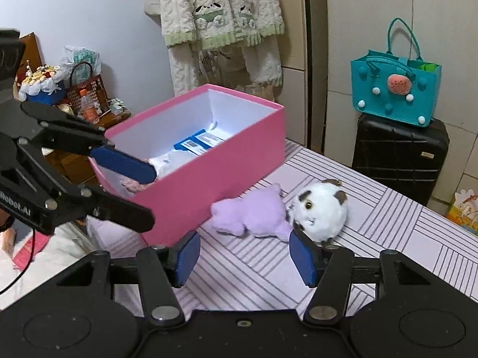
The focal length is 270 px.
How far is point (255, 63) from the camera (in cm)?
125.8
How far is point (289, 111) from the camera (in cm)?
143.6
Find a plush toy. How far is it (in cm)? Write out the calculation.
Pixel: (260, 213)
Endpoints: (217, 230), (285, 211)
Apparent span = sqrt((285 - 217)^2 + (230 - 211)^2) = 71 px
Real span ≈ 9.5 cm
Distance from the camera = focal length * real span / apparent span = 270 * 9.5 / 71 = 36.1 cm
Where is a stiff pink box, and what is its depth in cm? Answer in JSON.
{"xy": [212, 110], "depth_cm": 56.5}
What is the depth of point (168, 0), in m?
0.81
